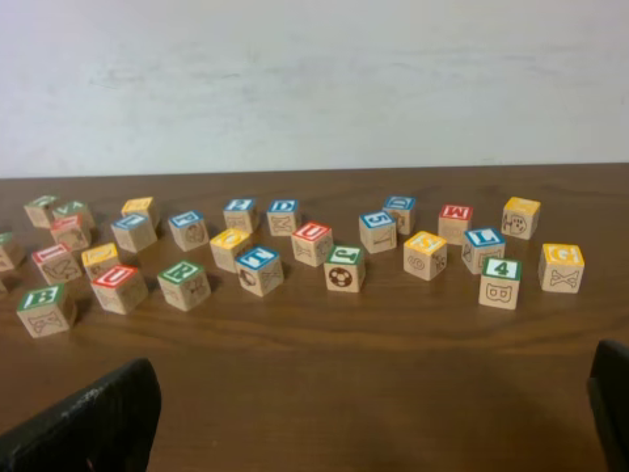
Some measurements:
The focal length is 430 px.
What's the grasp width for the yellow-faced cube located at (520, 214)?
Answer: 1.3 inches.
